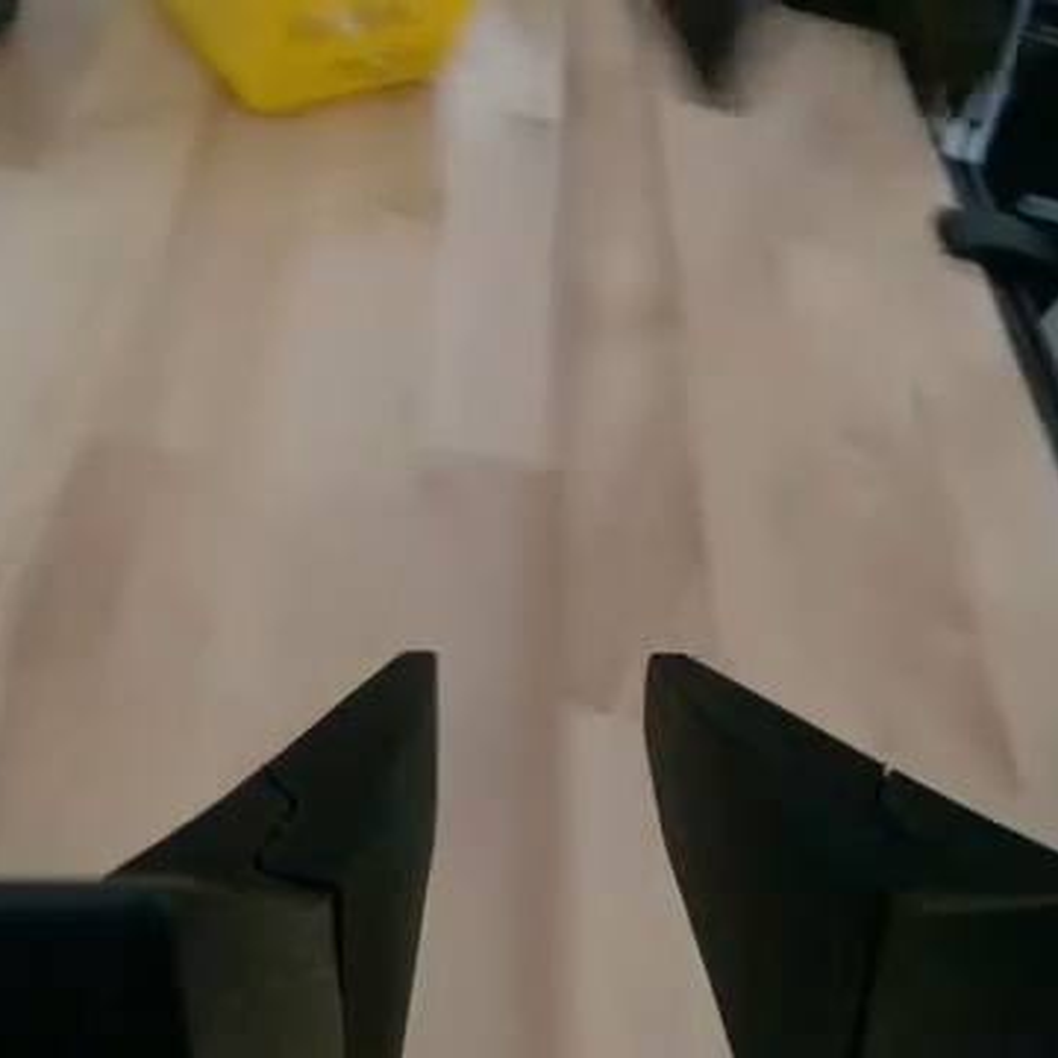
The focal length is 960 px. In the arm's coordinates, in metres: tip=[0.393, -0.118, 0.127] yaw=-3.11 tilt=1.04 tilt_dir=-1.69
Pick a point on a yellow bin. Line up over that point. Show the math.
Yellow bin: at (298, 54)
Where the gripper would land: (364, 978)
Error right in the picture ≈ -0.050 m
Error up in the picture ≈ 0.290 m
Picture right, in the arm's axes = (cos(yaw), sin(yaw)) = (cos(-3.11), sin(-3.11)) = (-1.000, -0.032)
Picture up, in the arm's axes = (-sin(yaw), cos(yaw)) = (0.032, -1.000)
Move = error right × picture right + error up × picture up = -0.050 × (-1.000, -0.032) + 0.290 × (0.032, -1.000) = (0.059, -0.288) m
Goal = tip + move = (0.393, -0.118) + (0.059, -0.288) = (0.452, -0.406) m
Distance to move = √(0.059² + (-0.288)²) = 0.294 m
Lined up already (within 0.02 m)? 0.294 ≥ 0.02, so no
